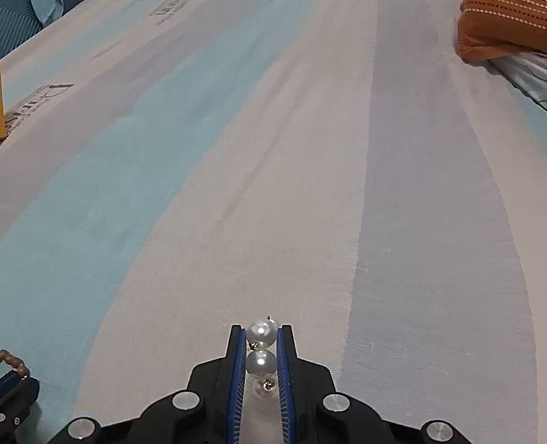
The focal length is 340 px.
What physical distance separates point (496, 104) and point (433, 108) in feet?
0.553

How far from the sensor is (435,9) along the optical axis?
72.7 centimetres

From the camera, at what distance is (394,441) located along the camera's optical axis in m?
0.060

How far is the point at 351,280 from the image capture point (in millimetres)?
218

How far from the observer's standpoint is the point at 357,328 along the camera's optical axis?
0.194 metres

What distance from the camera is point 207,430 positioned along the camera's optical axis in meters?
0.063

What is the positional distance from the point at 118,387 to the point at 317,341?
0.405 feet

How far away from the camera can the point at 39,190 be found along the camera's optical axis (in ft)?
0.920

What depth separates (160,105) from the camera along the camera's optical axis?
1.272ft

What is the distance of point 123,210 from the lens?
0.844 feet

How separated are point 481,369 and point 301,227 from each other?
16.4 cm

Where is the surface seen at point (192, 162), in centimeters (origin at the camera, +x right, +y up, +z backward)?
(-7.4, 5.6, -30.3)

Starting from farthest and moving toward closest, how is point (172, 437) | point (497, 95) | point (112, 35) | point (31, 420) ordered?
point (112, 35) > point (497, 95) > point (31, 420) > point (172, 437)

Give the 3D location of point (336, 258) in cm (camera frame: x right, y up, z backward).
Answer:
(4.4, -2.5, -22.9)

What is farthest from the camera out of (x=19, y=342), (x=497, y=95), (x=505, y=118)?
(x=497, y=95)

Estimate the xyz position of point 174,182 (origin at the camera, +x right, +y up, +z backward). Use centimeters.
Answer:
(-8.5, 3.5, -28.3)

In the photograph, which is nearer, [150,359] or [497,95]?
[150,359]

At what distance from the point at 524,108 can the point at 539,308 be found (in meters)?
0.462

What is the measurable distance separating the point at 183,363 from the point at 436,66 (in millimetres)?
619

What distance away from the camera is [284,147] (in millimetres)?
321

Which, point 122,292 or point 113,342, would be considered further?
point 122,292

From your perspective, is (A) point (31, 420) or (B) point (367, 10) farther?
(B) point (367, 10)

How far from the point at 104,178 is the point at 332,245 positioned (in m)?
0.216
